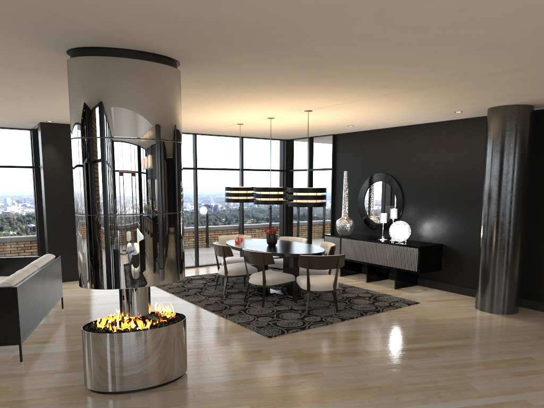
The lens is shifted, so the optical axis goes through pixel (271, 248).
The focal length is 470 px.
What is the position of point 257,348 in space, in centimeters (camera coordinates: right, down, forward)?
(-15, 106, 497)

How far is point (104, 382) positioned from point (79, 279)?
0.86 metres

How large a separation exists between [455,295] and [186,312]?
419cm

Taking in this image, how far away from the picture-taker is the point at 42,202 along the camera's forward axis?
8.19 meters

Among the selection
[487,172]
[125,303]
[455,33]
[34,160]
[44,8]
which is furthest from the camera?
[34,160]

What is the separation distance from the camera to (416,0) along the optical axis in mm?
2592

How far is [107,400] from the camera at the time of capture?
378 cm

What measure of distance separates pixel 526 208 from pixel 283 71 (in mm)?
3958

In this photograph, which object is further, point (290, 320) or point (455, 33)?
point (290, 320)

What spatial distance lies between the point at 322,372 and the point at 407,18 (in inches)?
117

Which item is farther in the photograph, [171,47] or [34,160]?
[34,160]

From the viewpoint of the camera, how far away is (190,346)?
505cm

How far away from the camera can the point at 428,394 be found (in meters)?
3.89

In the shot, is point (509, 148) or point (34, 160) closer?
point (509, 148)

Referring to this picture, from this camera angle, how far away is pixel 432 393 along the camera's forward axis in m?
3.91

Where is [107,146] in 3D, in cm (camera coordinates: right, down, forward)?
(-126, -78, 358)

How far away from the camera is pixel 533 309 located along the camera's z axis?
6545mm

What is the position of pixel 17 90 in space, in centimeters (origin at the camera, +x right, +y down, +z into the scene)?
(-278, -173, 511)

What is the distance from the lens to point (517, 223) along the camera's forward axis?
6145 millimetres

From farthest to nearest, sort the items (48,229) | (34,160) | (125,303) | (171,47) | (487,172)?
(34,160) > (48,229) > (487,172) > (125,303) > (171,47)

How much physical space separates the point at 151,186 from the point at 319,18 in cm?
179

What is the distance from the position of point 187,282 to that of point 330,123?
3.67 m

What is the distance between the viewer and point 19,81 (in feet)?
15.4
